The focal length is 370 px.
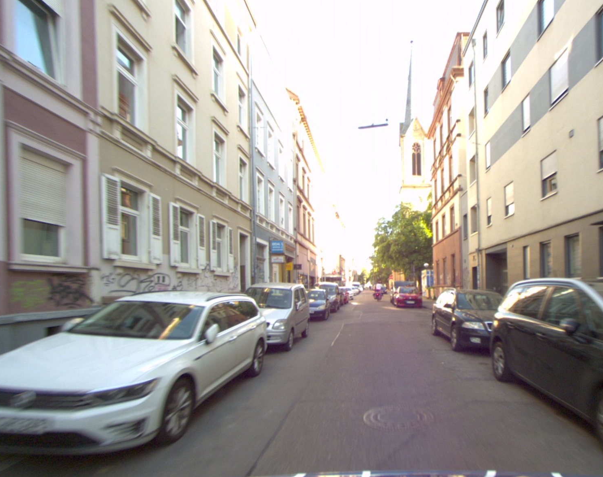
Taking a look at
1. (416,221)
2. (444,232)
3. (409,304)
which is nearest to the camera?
(409,304)

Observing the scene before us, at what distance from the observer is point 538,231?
12.2 metres

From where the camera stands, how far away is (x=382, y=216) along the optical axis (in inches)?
1882

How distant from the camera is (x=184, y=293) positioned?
12.1 metres

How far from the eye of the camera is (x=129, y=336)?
5578 mm

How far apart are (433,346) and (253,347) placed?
5284 millimetres

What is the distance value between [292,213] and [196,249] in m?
15.9

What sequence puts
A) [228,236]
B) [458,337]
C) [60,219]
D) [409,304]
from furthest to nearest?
[409,304], [228,236], [60,219], [458,337]

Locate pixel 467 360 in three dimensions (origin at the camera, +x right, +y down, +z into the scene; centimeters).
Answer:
(367, 267, 739)

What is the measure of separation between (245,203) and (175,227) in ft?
22.6

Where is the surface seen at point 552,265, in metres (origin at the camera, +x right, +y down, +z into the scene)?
(8.35, 0.84, 10.99)

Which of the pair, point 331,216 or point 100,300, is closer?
point 100,300

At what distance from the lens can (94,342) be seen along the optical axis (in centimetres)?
501

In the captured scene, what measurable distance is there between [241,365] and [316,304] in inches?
444

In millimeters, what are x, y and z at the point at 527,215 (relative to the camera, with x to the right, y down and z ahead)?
(8724, -943, 13144)

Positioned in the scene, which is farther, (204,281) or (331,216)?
(331,216)

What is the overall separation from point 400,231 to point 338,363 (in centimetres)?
3837

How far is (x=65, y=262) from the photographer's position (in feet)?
26.3

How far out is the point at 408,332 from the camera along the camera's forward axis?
12103 millimetres

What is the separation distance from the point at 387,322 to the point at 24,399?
13.5 meters

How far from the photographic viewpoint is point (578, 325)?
3.24m

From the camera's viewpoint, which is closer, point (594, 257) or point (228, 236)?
point (594, 257)

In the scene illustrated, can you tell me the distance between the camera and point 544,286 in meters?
11.5
